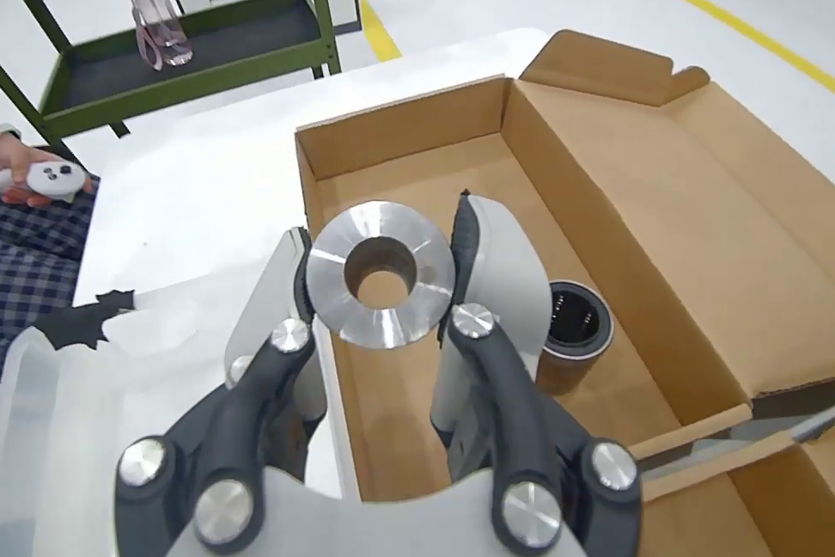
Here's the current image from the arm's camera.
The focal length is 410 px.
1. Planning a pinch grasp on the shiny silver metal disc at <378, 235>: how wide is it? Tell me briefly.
Approximately 3.8 cm.
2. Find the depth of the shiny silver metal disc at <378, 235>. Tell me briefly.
About 10.7 cm from the camera.
